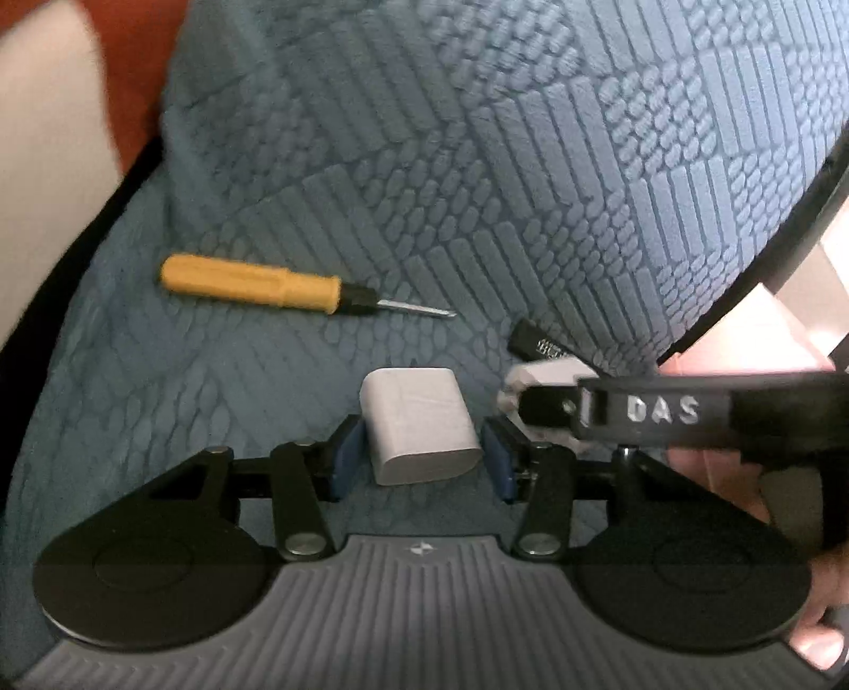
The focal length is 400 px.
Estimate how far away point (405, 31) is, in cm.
13.6
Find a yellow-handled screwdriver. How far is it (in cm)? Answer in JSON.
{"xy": [187, 274], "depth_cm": 15.8}
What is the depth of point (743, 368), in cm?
20.5
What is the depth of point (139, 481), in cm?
11.3
